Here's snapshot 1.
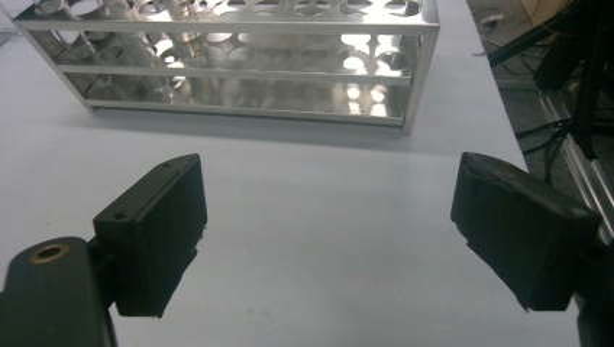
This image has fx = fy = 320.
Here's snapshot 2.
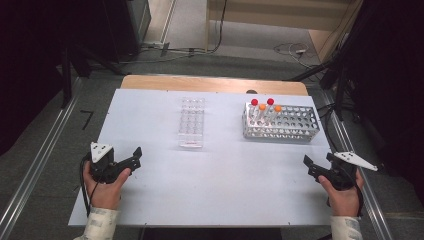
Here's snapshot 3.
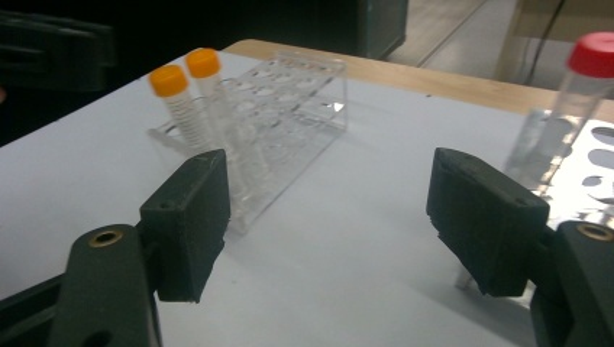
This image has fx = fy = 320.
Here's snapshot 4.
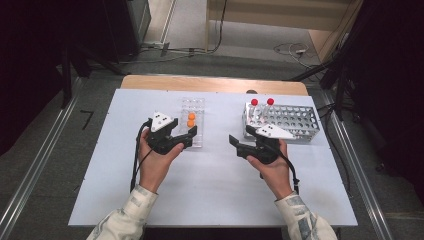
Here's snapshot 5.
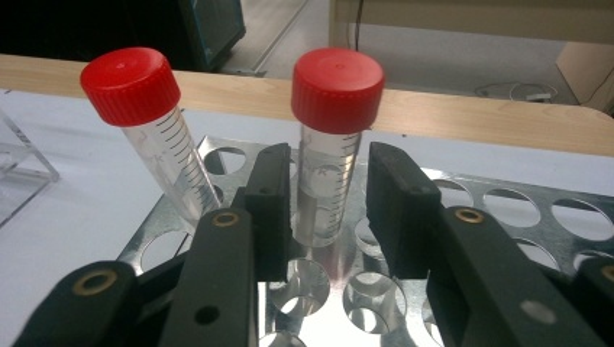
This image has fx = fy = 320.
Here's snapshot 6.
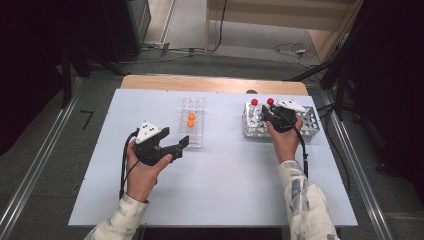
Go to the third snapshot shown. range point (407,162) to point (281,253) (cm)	14
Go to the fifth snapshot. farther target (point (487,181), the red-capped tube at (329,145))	point (487,181)
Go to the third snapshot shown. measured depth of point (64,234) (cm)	26
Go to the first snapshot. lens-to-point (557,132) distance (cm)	104
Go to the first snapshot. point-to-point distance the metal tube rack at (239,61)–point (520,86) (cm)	144
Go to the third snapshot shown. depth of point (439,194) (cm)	9
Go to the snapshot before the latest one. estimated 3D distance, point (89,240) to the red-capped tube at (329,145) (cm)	19
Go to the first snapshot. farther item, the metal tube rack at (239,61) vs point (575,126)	point (575,126)
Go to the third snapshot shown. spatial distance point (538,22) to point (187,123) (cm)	143
